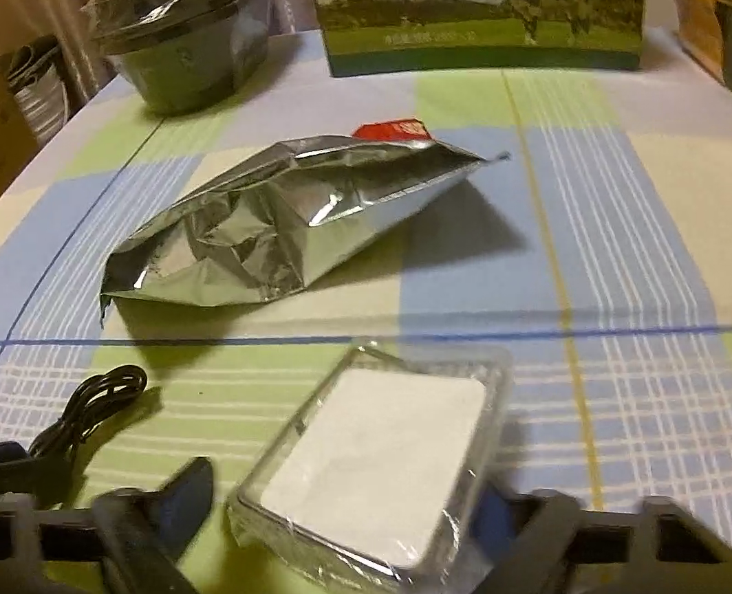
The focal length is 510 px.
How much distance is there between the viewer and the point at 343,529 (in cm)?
12.0

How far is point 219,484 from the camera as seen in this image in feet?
0.54

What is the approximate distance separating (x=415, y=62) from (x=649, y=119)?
0.19 meters

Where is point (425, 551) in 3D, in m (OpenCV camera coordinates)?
(0.015, 0.060, 0.111)

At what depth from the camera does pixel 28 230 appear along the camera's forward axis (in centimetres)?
30.7

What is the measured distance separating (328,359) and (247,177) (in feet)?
0.26

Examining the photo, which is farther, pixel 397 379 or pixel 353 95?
pixel 353 95

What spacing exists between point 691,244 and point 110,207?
1.118 feet

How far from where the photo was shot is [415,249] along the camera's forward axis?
237 millimetres

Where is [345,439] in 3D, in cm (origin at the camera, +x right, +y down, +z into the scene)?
(-0.5, 3.9, 13.8)

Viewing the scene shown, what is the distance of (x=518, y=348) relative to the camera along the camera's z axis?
19.0 centimetres

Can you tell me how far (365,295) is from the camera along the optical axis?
0.22m

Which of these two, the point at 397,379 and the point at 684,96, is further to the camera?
the point at 684,96

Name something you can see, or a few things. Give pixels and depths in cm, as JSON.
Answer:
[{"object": "wrapped white box", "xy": [376, 468], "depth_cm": 13.0}]

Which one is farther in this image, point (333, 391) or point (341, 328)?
point (341, 328)

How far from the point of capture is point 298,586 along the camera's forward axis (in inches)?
5.34

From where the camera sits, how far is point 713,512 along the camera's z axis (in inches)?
5.16

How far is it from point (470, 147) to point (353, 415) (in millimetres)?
207
